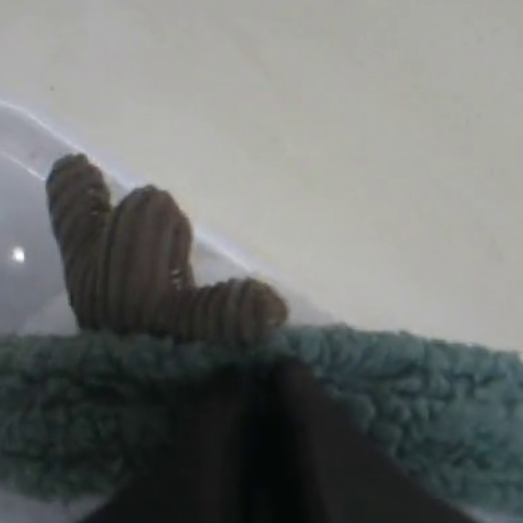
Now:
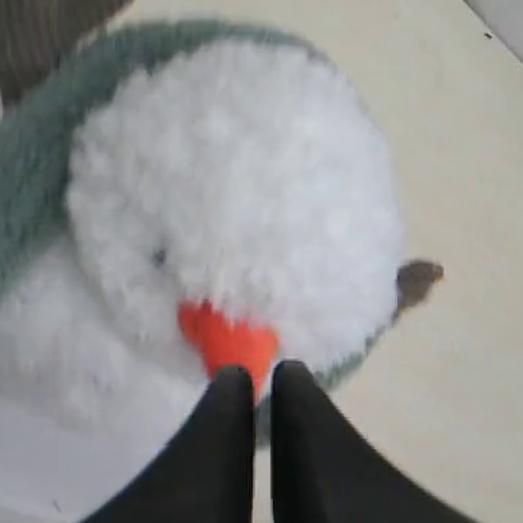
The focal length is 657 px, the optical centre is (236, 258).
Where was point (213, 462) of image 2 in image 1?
on the gripper
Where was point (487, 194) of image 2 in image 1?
out of view
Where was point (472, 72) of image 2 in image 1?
out of view
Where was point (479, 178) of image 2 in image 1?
out of view
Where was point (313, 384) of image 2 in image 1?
on the gripper
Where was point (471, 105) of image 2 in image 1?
out of view
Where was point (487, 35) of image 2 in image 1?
out of view
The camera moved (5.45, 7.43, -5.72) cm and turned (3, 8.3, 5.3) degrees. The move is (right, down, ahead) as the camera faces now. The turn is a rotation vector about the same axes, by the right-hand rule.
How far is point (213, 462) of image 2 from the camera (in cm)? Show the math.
Same point in image 1: it moves with the camera, so can't triangulate
Estimated depth ≈ 8.2 cm
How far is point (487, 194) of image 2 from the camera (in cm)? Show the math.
Same point in image 1: out of view, so can't triangulate
Estimated depth ≈ 48.5 cm
